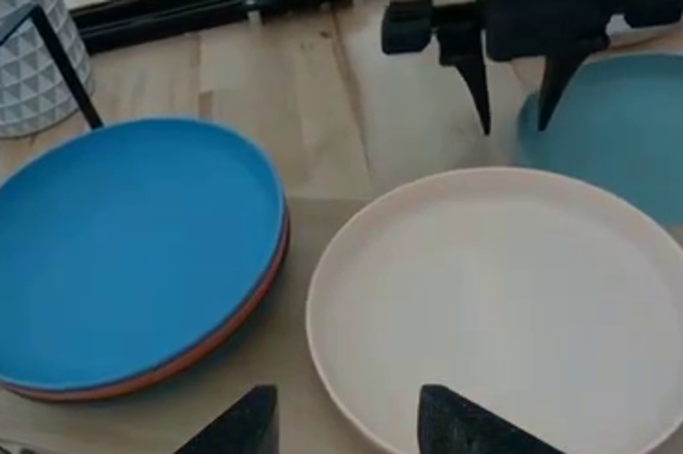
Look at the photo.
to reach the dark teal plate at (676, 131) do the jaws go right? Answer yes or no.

Yes

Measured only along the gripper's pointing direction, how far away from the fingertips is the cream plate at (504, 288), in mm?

210 mm

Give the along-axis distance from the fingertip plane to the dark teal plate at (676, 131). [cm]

35.2 cm

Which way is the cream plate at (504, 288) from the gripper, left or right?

Right

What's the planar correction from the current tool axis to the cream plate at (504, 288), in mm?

96 mm to the right and 41 mm down

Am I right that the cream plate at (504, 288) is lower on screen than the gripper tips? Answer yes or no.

No

